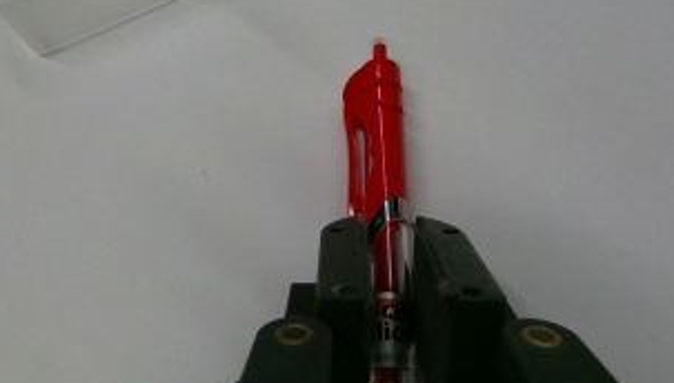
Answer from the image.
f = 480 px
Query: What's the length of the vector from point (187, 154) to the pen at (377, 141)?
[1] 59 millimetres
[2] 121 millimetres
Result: 1
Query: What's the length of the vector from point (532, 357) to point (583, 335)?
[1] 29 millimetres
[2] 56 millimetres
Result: 2
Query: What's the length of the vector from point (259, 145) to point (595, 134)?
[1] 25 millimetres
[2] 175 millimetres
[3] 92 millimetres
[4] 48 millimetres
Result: 3
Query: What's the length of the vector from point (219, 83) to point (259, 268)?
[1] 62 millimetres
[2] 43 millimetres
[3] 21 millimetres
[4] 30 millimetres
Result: 1
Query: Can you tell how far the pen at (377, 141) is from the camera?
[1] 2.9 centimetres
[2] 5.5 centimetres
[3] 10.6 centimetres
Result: 3
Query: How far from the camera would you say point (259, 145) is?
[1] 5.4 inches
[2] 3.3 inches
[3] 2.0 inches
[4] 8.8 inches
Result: 1
